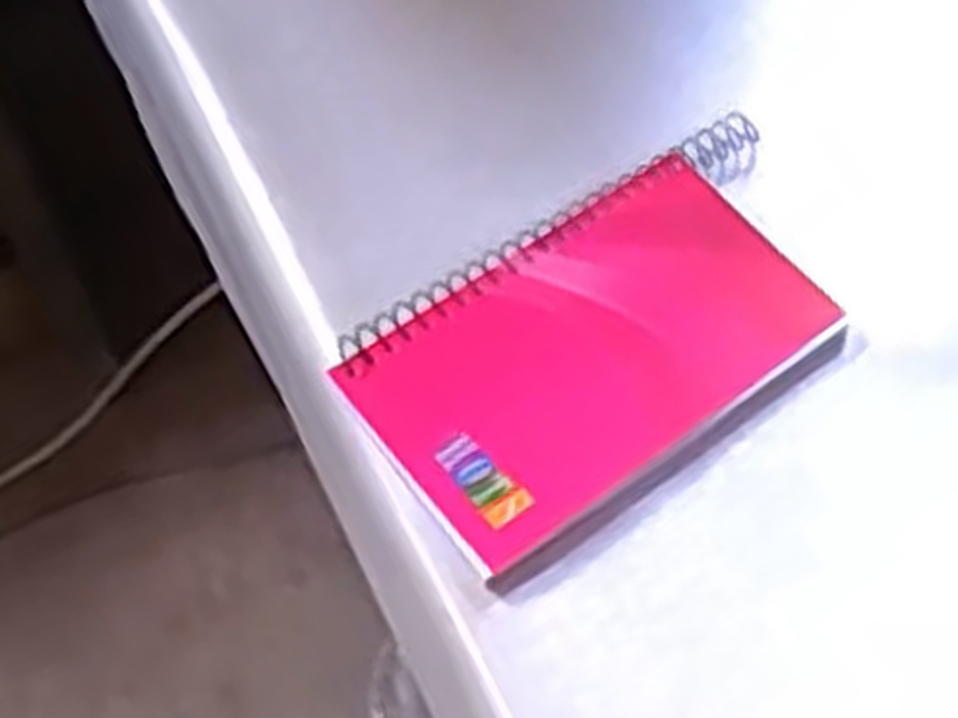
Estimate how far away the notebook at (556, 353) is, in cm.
43.6
